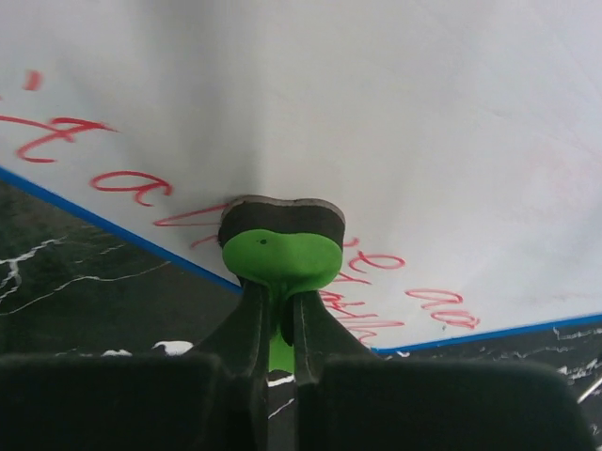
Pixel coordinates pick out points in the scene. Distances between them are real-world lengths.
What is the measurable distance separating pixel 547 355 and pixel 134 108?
326mm

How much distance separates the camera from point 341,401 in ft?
0.117

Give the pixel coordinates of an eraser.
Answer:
(279, 240)

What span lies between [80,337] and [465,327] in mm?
184

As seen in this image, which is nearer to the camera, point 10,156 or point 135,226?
point 10,156

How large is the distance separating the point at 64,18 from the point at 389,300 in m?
0.148

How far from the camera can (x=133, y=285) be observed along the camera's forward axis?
0.187 meters

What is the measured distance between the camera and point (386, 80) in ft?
0.301

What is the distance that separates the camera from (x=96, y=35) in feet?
0.294

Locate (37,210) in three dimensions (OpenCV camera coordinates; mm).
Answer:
(-107, -6, 161)

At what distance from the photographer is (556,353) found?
30.5cm

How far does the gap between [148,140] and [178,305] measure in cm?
11.1

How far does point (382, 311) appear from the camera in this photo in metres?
0.183

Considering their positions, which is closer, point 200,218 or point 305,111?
point 305,111

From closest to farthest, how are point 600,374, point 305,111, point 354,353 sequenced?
point 354,353
point 305,111
point 600,374

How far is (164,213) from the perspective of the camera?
0.436 ft

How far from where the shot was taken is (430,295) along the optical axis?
17.4cm

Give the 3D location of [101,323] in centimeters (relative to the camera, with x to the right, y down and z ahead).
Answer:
(-9.5, 4.7, 19.0)
